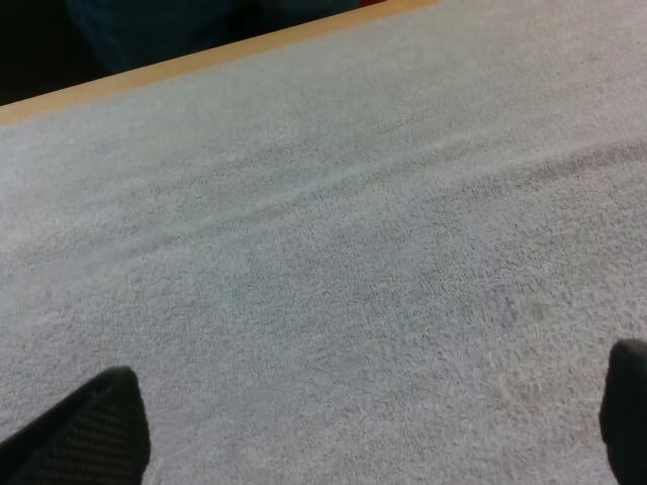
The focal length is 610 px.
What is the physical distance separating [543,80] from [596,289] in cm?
22.2

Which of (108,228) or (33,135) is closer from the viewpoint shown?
(108,228)

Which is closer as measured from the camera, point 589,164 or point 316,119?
point 589,164

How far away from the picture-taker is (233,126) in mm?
512

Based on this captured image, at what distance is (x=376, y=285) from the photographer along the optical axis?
0.379 m

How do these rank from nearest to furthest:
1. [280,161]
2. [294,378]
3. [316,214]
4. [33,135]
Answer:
[294,378] → [316,214] → [280,161] → [33,135]

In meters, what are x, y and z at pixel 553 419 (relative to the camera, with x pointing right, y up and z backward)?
(0.107, -0.082, -0.307)

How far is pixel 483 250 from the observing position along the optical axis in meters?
0.389

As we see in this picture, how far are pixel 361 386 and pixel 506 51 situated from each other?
35.5cm

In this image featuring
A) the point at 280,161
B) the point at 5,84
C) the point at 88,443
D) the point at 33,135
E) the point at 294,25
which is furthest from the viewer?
the point at 5,84

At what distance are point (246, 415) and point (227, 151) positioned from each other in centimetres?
23.7

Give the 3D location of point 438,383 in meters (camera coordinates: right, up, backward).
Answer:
(0.054, -0.069, -0.328)

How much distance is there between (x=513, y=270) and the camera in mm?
375

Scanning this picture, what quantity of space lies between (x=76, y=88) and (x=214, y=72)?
0.133 meters

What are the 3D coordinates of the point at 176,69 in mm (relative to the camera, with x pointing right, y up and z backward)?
(-152, 175, -588)

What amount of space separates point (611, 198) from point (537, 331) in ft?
0.408

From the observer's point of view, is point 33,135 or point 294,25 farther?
point 294,25

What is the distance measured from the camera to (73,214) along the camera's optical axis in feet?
1.503

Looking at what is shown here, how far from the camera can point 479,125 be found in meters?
0.477

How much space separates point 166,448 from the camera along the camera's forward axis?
32.1 cm

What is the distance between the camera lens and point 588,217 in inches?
15.71

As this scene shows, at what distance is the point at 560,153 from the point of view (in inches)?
17.49

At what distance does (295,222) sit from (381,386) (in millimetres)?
142
